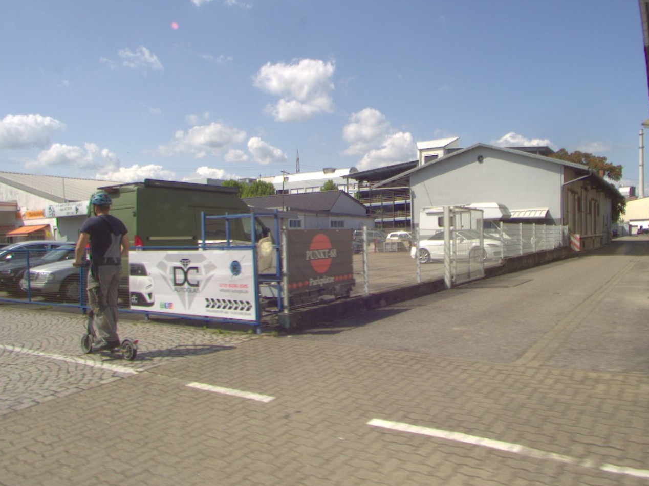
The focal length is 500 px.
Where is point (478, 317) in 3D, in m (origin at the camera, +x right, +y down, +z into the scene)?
(2.71, 1.25, 8.70)

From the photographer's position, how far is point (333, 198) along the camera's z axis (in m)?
69.4

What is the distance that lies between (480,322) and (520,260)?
13014mm

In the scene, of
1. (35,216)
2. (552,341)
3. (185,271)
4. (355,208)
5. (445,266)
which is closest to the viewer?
(552,341)

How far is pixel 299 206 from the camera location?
234ft

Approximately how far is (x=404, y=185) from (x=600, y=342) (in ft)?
113

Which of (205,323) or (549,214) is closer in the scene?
(205,323)

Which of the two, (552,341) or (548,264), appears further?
(548,264)

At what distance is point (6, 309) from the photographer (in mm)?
11185

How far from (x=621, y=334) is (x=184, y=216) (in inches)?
344

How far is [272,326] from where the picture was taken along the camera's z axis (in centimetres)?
779

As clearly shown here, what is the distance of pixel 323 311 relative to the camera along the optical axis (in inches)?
334

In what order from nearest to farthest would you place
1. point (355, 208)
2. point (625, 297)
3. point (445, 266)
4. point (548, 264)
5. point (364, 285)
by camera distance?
1. point (364, 285)
2. point (625, 297)
3. point (445, 266)
4. point (548, 264)
5. point (355, 208)

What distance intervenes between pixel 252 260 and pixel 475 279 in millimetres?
8866

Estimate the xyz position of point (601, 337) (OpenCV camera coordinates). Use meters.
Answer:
(3.79, 1.23, 6.68)

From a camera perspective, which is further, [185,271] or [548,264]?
[548,264]

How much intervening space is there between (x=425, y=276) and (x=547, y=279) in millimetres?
5469

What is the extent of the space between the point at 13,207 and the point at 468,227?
43.9 meters

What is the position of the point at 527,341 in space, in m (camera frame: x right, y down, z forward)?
(2.73, 1.26, 6.60)

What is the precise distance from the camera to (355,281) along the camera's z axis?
9632mm

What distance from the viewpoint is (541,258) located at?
23497 millimetres

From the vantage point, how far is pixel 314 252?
8478mm

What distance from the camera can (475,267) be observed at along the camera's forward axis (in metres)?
14.5
